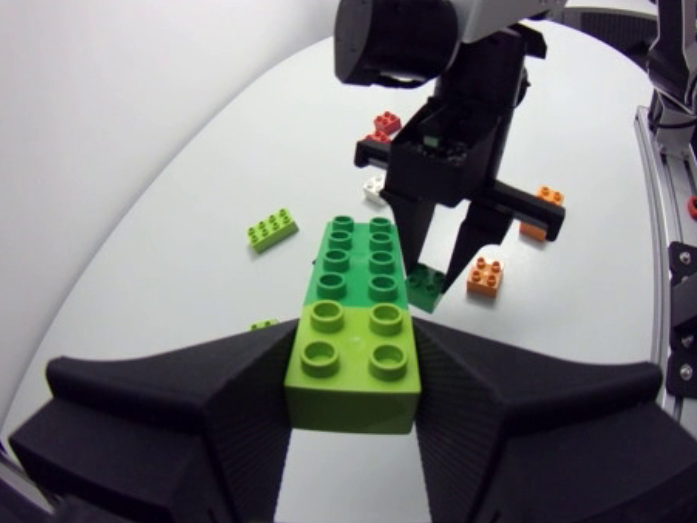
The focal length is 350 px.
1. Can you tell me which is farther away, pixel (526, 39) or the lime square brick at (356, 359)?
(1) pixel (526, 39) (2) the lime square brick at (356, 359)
1
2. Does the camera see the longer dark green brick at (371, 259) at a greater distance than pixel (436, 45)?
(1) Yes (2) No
2
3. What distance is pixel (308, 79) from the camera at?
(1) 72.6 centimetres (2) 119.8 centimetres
1
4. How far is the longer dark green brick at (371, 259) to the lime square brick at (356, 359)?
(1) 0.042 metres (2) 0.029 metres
1
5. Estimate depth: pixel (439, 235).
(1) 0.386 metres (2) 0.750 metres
1
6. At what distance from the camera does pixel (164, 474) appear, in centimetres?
2.9 centimetres.
